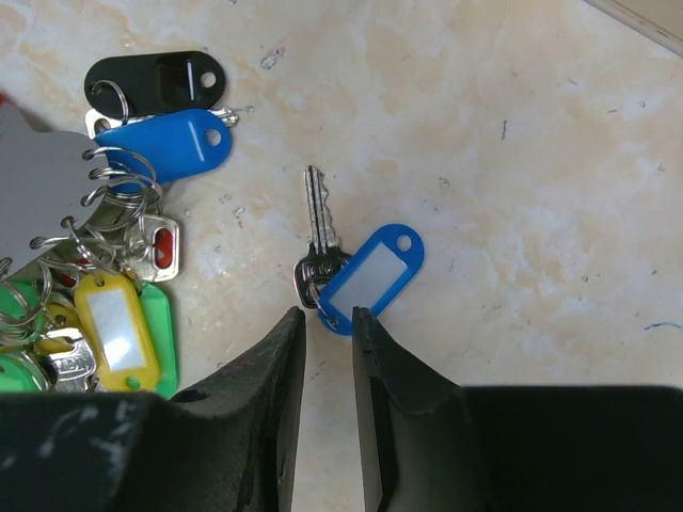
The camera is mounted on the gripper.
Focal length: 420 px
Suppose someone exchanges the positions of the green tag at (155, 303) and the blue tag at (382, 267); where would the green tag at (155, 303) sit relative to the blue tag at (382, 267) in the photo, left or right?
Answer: right
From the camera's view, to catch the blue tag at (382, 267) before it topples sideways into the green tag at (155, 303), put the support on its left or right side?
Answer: left
